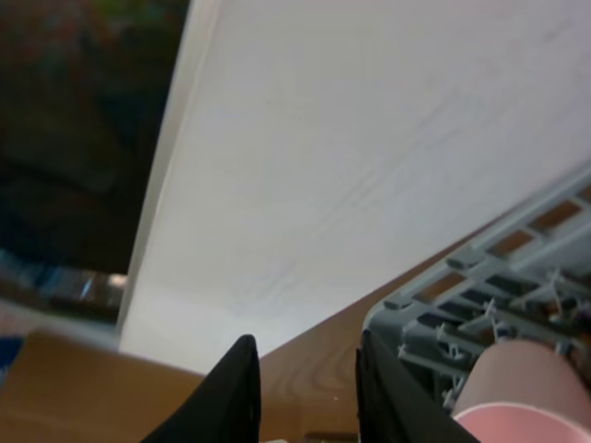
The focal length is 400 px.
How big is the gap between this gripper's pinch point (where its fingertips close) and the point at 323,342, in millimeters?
683

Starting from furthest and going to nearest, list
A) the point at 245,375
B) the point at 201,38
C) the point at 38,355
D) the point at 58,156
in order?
the point at 58,156, the point at 38,355, the point at 201,38, the point at 245,375

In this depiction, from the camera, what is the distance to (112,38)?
165.3 cm

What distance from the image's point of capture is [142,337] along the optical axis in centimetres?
110.9

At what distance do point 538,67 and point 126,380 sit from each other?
1.339 m

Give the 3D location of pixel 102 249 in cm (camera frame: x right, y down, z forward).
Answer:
(-68.8, 9.9, 143.4)

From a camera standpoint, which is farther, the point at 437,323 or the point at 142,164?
the point at 142,164

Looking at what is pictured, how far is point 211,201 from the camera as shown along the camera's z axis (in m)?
0.524

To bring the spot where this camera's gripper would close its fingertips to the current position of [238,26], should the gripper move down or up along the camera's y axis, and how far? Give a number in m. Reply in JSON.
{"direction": "up", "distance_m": 0.192}

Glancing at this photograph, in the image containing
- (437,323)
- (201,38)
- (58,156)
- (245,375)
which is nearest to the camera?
(245,375)

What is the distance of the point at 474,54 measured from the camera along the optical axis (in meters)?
0.299

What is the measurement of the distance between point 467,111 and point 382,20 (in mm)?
111

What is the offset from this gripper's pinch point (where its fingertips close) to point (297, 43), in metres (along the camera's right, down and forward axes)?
(0.001, -0.179, 0.228)

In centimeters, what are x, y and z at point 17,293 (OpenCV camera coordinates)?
(-84.8, 22.0, 122.3)

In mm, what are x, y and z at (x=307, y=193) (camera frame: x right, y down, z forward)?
(14, -33, 472)

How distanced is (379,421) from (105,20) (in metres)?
2.014

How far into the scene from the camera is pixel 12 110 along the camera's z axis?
1.511 m

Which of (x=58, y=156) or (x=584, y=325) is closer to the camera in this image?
(x=584, y=325)

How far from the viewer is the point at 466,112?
0.342m

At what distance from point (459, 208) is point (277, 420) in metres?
0.599

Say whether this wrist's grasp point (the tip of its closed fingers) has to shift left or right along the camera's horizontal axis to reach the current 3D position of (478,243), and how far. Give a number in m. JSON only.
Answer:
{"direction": "right", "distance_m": 0.146}

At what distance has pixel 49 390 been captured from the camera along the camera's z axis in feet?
3.811

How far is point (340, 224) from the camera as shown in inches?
20.10

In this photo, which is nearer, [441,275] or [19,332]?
[441,275]

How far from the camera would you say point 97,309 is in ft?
4.038

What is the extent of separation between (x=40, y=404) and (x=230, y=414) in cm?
138.0

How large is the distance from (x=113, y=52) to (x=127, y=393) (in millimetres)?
1314
